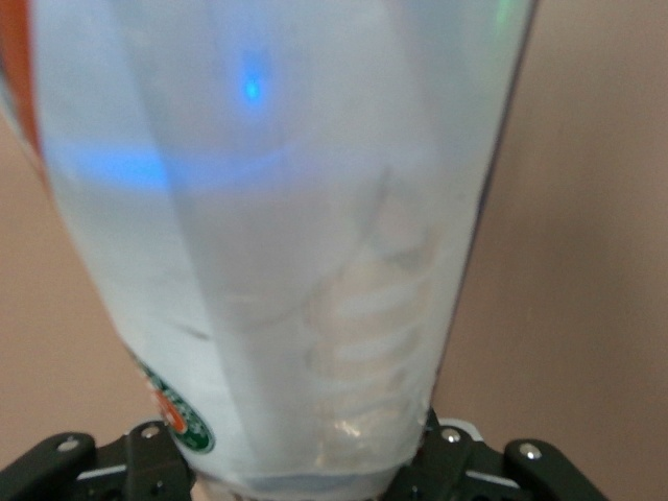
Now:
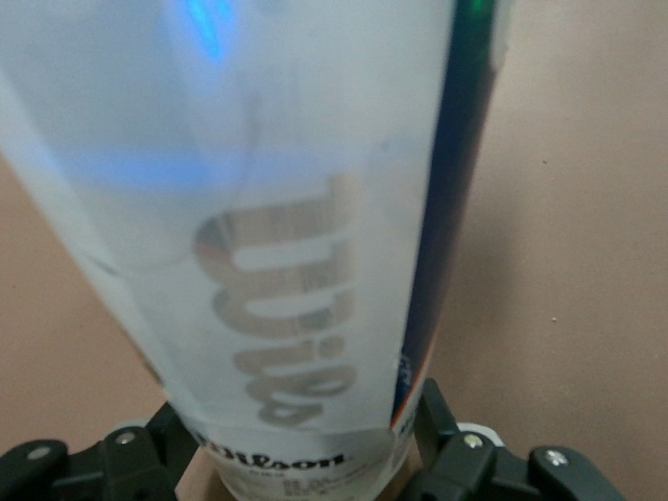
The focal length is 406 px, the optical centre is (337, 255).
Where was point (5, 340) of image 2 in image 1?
[112, 329]
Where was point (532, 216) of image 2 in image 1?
[534, 202]
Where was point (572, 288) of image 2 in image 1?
[551, 284]
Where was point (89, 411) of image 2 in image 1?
hidden
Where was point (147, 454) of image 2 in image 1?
on the gripper
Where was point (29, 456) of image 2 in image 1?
on the gripper
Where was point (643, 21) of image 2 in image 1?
out of view
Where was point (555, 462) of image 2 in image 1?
on the gripper
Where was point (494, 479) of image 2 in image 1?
on the gripper
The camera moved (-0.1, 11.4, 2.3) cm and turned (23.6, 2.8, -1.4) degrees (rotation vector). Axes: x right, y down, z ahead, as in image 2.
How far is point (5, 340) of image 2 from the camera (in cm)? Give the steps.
Match in image 1: (112, 329)
Lens distortion: small
Corrected for the turn = (112, 329) rotated by (-23.6, -2.8, 1.4) degrees = (35, 527)
Parallax in y = 527 - 340 = 187 px
Pixels from centre = 527 - 255 = 272 px
Depth = (focal length * move down - pixels from centre * move ahead) / parallax = (406 * 11.4 - 272 * 2.3) / 187 = (4628.4 - 625.6) / 187 = 4002.8 / 187 = 21.4 cm
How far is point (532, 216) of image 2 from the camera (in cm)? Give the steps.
Match in image 1: (534, 202)
Lens distortion: small
Corrected for the turn = (534, 202) rotated by (-23.6, -2.8, 1.4) degrees = (515, 377)
Parallax in y = 377 - 216 = 161 px
Pixels from centre = 377 - 255 = 122 px
Depth = (focal length * move down - pixels from centre * move ahead) / parallax = (406 * 11.4 - 122 * 2.3) / 161 = (4628.4 - 280.6) / 161 = 4347.8 / 161 = 27.0 cm
